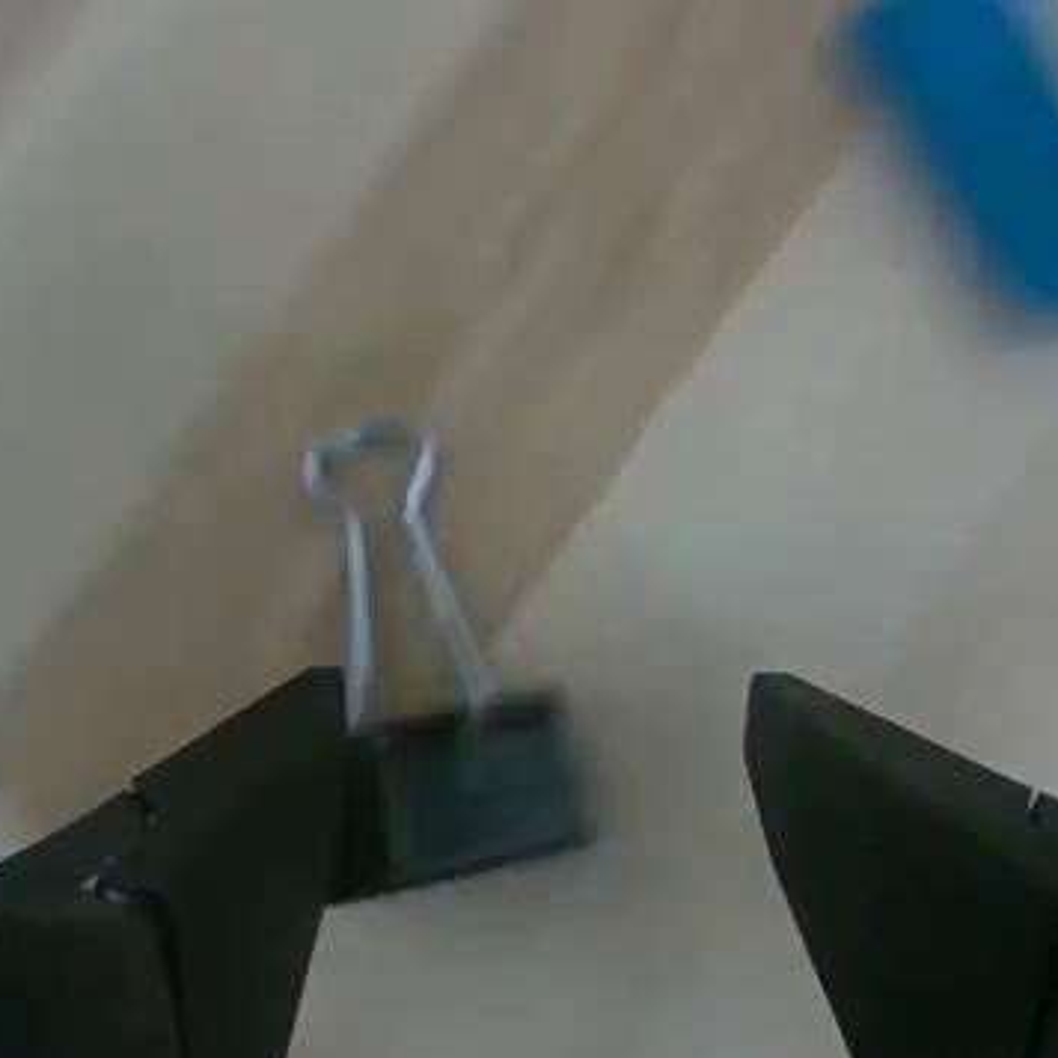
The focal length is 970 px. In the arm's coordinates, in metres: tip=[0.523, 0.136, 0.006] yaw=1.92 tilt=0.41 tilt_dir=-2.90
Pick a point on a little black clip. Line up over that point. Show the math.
Little black clip: pixel (471, 789)
Spot straight below the gripper: (542, 700)
Gap right in the image ≈ -0.008 m
Gap up in the image ≈ -0.010 m
Image right, in the arm's axes = (cos(yaw), sin(yaw)) = (cos(1.92), sin(1.92)) = (-0.342, 0.940)
Image up, in the arm's axes = (-sin(yaw), cos(yaw)) = (-0.940, -0.342)
Move = gap right · image right + gap up · image up = -0.008 · (-0.342, 0.940) + (-0.010) · (-0.940, -0.342) = (0.012, -0.004) m
Goal = tip + move = (0.523, 0.136) + (0.012, -0.004) = (0.535, 0.132) m
Length of the move = √(0.012² + (-0.004)²) = 0.013 m
Lined up before the move (within 0.02 m)? 0.013 < 0.02, so yes
